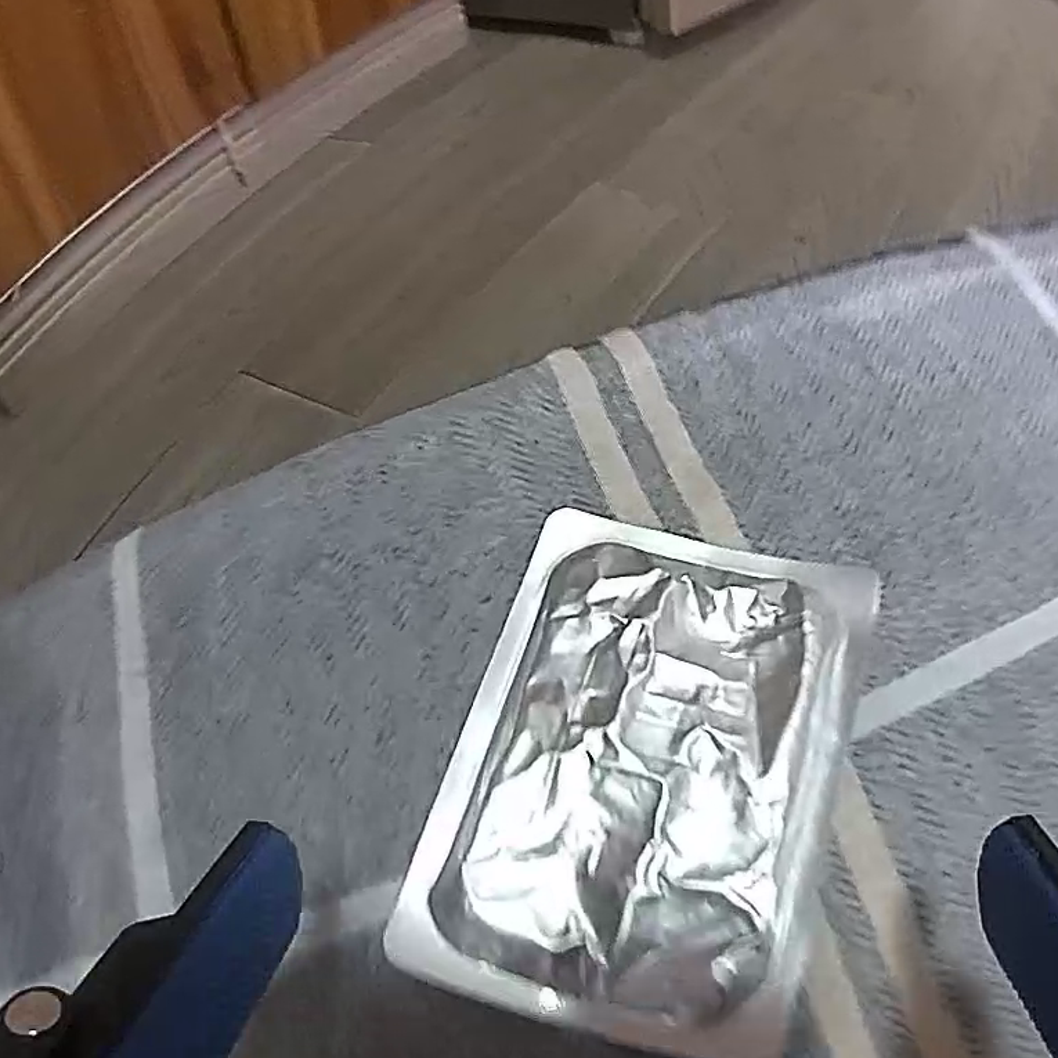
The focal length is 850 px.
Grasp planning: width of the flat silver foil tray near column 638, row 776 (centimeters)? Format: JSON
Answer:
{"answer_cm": 6.5}
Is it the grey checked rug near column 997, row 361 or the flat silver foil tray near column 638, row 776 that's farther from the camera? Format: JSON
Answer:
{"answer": "grey checked rug"}
